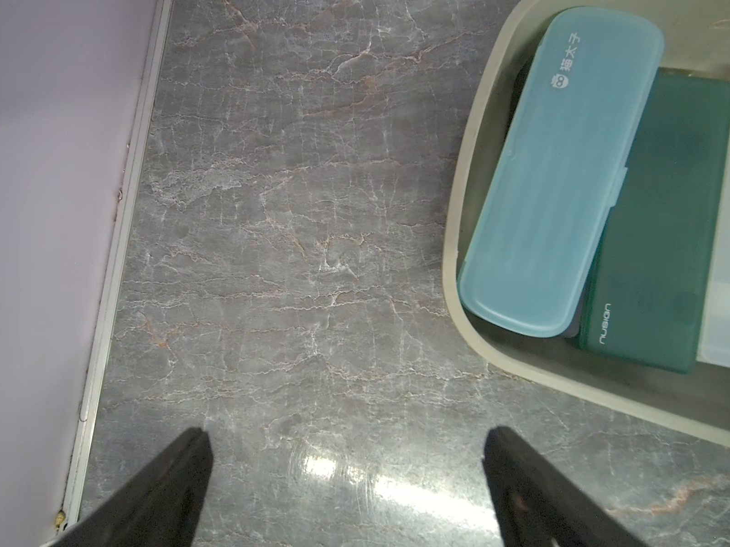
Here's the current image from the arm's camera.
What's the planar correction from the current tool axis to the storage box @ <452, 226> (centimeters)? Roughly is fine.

right 7 cm, then up 2 cm

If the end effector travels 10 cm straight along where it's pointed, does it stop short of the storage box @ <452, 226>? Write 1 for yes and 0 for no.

1

